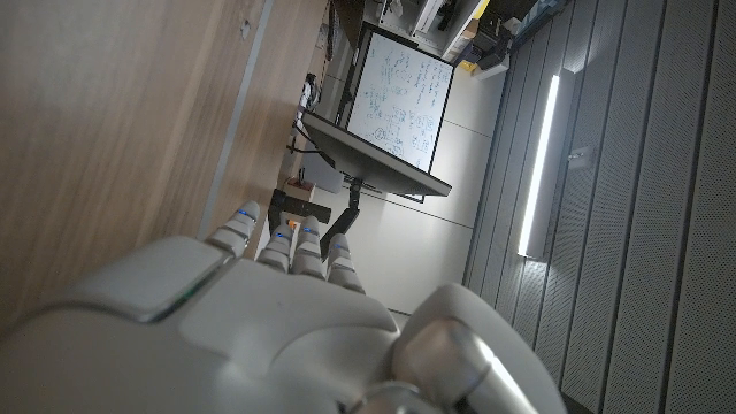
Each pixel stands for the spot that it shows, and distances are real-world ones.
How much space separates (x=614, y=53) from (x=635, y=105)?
1.329ft

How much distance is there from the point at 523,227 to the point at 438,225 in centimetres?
78.6

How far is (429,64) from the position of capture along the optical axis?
2142mm

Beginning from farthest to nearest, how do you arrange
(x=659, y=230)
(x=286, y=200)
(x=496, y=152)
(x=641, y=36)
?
1. (x=496, y=152)
2. (x=641, y=36)
3. (x=659, y=230)
4. (x=286, y=200)

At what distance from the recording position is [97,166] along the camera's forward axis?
12.4 centimetres

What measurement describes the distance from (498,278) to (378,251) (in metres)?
0.984

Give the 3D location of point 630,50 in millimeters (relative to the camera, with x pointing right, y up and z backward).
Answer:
(1491, 840, -1420)

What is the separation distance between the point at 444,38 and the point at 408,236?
5.532ft

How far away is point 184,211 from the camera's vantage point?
0.211 m

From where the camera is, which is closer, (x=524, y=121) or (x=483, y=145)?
(x=524, y=121)

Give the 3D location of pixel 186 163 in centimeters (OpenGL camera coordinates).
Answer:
(-13.6, 3.5, -19.6)

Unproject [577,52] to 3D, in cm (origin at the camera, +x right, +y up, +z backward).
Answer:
(149.1, 103.3, -176.9)

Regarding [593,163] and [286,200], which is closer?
[286,200]

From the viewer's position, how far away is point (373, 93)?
2.084m

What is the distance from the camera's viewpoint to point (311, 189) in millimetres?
1013

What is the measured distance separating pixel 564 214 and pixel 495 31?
149.1 centimetres

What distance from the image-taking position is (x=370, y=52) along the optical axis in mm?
2091

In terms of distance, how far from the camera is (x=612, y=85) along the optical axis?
4.836ft

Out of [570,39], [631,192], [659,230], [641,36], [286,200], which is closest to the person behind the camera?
[286,200]

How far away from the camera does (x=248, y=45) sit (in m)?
0.245

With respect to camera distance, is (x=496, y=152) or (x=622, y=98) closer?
(x=622, y=98)

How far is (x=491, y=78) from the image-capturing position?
2550 mm

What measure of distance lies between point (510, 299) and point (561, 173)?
863 millimetres
